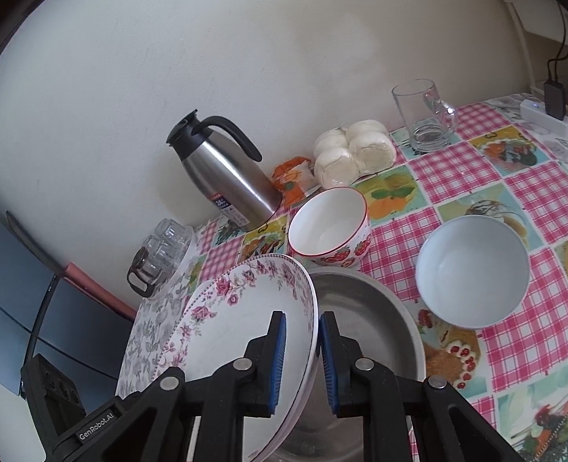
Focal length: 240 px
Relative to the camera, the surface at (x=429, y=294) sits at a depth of 180 mm.
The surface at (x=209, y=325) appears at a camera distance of 213 mm.
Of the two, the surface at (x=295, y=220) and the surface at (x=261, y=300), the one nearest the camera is the surface at (x=261, y=300).
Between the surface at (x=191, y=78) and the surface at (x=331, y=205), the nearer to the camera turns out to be the surface at (x=331, y=205).
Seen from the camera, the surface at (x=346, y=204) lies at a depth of 326 mm.
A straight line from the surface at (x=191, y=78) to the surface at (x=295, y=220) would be 425 mm long.
